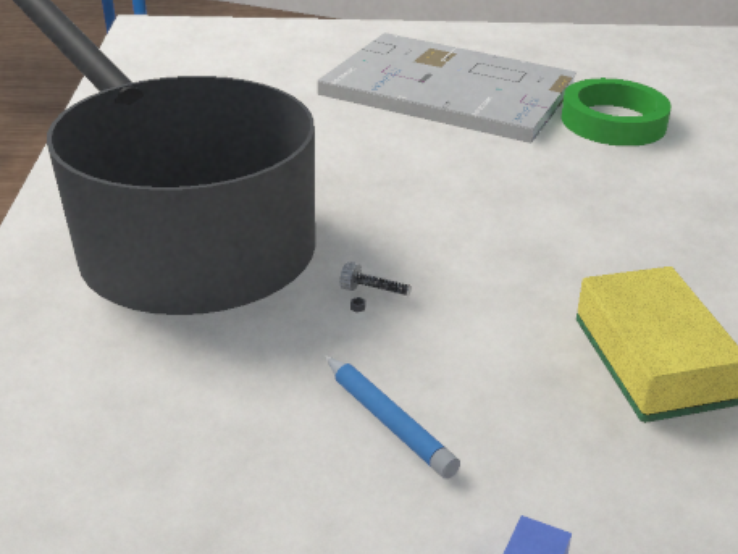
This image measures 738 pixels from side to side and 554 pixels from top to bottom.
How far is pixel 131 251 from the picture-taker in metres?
0.585

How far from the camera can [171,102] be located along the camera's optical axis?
0.697 m

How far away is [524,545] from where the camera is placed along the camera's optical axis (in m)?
0.429

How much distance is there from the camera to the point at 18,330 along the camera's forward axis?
599 millimetres

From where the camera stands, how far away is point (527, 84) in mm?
888

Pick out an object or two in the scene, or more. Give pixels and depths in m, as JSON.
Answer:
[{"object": "book", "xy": [451, 86], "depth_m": 0.882}, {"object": "sponge", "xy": [661, 344], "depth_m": 0.525}]

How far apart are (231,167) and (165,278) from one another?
0.163 m

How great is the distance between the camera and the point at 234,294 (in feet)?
2.003

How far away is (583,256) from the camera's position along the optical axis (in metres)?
0.666

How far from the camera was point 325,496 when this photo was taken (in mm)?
483

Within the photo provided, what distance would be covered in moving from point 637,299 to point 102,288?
347mm

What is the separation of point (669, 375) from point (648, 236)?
0.686ft

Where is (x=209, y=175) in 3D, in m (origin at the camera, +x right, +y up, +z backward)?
(-0.124, 0.080, -0.735)

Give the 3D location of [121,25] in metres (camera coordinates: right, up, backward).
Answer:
(-0.270, 0.279, -1.039)
